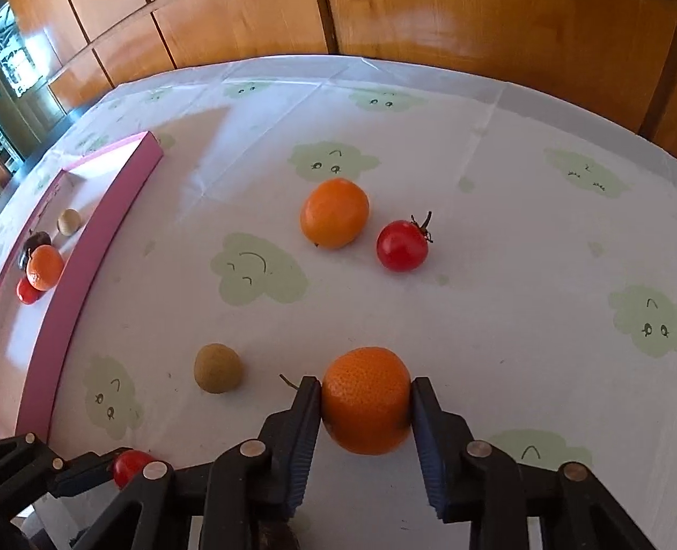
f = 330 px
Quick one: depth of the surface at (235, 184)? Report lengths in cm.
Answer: about 23.5 cm
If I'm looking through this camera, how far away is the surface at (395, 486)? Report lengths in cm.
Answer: about 11.7 cm
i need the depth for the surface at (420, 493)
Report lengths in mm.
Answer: about 114 mm
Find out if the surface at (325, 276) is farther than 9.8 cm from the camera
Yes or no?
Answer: yes
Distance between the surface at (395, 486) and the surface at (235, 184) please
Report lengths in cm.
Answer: about 22.1 cm
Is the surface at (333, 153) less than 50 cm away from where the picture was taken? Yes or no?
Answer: yes
